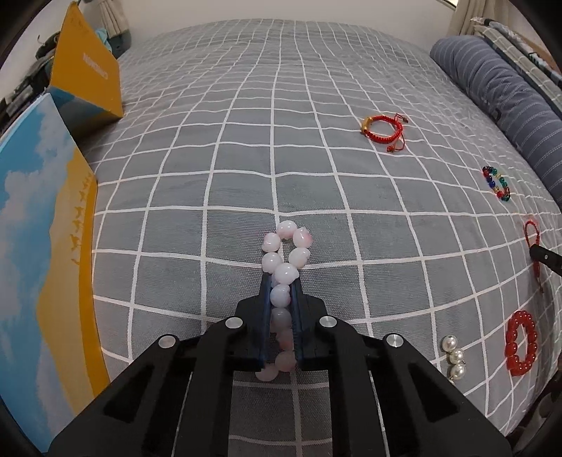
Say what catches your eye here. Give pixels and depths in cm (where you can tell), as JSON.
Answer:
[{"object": "pink bead bracelet", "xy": [286, 253]}, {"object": "blue-and-yellow box", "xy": [46, 246]}, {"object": "red bead bracelet", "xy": [522, 343]}, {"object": "checked bed", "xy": [246, 141], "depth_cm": 18.5}]

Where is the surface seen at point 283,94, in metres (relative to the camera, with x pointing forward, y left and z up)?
(0.251, -0.005, 0.184)

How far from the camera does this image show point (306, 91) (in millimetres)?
264

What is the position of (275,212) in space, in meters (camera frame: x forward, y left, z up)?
(0.145, 0.003, 0.012)

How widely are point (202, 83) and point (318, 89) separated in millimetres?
193

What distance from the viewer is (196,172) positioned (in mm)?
162

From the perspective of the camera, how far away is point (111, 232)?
13.3cm

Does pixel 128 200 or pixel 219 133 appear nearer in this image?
pixel 128 200

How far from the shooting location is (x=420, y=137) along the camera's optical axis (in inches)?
8.37

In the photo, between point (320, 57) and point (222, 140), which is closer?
point (222, 140)

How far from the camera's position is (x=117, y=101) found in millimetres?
227

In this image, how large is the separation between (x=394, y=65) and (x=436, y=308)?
29.01 inches

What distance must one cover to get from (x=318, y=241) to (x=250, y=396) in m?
0.101

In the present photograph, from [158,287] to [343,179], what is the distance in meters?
0.153

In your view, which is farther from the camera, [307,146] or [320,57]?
[320,57]

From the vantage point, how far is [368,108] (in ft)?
0.811

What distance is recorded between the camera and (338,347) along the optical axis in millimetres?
61

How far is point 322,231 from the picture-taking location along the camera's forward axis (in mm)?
138
